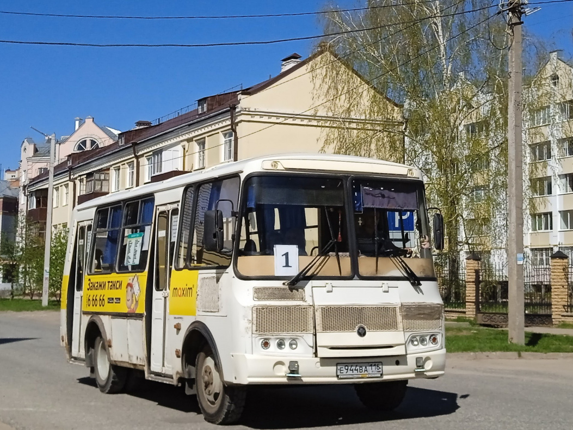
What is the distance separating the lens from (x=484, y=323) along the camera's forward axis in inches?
1057

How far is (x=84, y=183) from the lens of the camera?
64.5 metres

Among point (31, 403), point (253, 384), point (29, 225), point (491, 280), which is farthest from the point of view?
point (29, 225)

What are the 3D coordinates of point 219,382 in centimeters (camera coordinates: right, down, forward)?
(-69, 172, 901)

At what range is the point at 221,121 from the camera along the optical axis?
1769 inches

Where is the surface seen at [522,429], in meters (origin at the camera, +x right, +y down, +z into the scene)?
(2.27, 2.06, 8.44)

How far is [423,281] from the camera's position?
9.31 m

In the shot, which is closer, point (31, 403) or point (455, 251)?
point (31, 403)

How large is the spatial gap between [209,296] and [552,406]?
434 cm

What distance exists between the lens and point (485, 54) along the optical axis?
33353 mm

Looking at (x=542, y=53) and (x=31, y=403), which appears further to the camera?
(x=542, y=53)

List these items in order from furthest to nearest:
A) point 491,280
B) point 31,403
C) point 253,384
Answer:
point 491,280 > point 31,403 > point 253,384

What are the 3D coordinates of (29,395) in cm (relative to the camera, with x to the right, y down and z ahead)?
(-341, 239, 1170)

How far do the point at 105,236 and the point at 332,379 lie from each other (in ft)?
17.1

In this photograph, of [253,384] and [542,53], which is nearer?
[253,384]

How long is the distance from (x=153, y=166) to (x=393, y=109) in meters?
23.3

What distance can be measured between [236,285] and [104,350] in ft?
14.6

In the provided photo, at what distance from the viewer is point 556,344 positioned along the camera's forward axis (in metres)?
19.5

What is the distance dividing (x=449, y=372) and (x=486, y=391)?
3.31 meters

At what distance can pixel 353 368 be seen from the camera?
28.2 feet

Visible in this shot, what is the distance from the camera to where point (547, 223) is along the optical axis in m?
64.9

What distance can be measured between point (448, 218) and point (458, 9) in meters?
8.29

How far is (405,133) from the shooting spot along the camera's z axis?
33.5 m
